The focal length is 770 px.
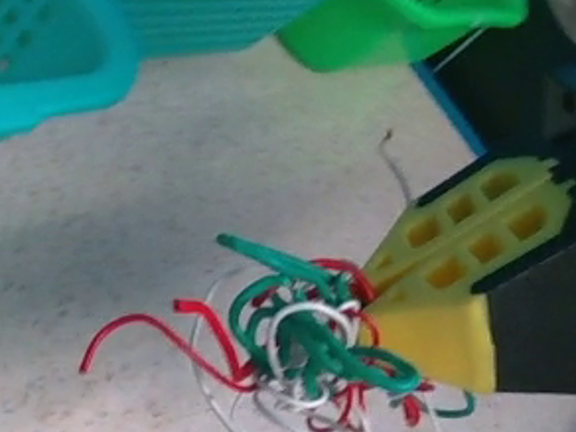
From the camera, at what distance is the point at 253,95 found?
1.746 ft

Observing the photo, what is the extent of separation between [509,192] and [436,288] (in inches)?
1.36

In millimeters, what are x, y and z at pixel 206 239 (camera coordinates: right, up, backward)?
(-45, -13, -417)

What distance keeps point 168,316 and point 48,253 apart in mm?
66

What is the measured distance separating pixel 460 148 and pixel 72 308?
459 millimetres

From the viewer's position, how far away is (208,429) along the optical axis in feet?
1.129

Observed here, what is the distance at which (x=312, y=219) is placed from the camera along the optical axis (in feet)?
1.625

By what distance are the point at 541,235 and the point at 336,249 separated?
0.292 metres

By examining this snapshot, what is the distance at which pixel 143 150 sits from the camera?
423 millimetres

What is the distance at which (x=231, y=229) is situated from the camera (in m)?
0.436

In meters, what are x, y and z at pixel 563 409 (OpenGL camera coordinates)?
(0.199, -0.142, -0.573)

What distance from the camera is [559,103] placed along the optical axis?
0.808 feet

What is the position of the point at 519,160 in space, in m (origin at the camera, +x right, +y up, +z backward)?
(0.064, 0.015, -0.227)

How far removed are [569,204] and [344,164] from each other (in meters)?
0.356

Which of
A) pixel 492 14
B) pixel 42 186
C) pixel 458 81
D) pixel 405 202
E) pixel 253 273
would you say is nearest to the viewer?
pixel 42 186

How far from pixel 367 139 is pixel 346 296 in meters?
0.411

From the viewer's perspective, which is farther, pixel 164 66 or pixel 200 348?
pixel 164 66

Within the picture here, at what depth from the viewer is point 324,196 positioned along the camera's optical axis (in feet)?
1.707

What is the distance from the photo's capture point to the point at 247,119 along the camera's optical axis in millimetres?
510

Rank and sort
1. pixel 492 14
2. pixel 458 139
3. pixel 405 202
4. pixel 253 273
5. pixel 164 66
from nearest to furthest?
1. pixel 253 273
2. pixel 164 66
3. pixel 405 202
4. pixel 492 14
5. pixel 458 139

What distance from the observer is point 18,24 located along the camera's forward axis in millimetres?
296

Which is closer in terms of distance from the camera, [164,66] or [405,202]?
[164,66]

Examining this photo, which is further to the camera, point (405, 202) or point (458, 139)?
point (458, 139)
